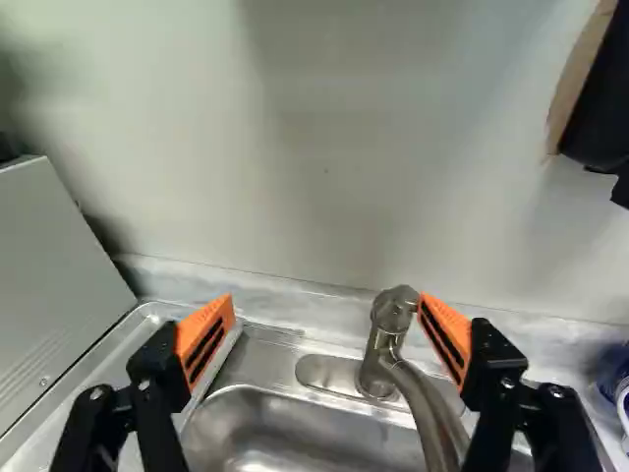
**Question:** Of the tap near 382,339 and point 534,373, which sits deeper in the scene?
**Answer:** Point 534,373 is further.

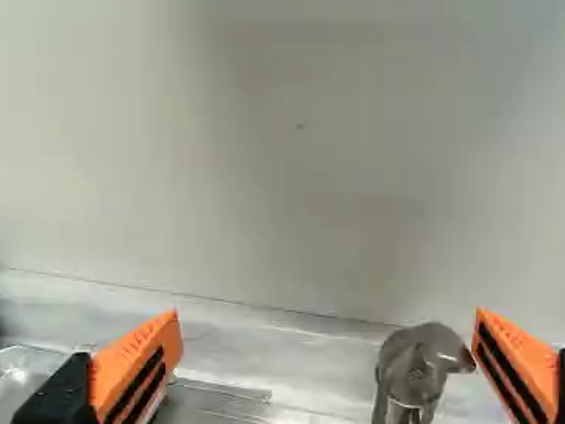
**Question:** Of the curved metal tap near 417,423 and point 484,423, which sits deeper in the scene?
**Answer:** Point 484,423 is further.

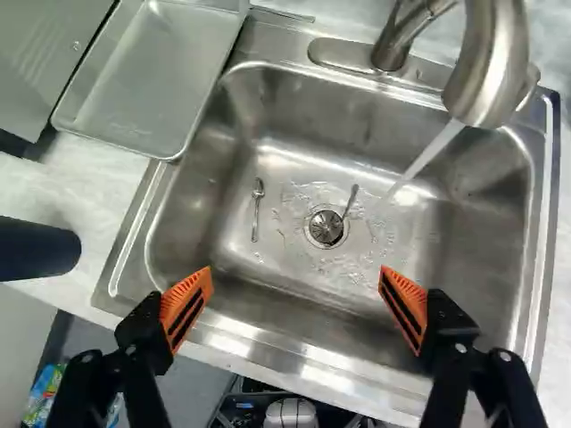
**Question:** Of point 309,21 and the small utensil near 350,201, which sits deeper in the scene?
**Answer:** The small utensil near 350,201 is further.

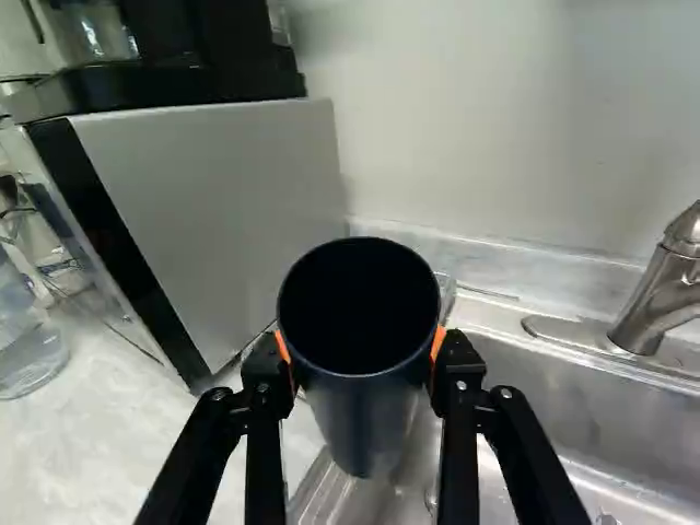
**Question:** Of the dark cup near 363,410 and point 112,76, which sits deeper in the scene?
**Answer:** Point 112,76 is further.

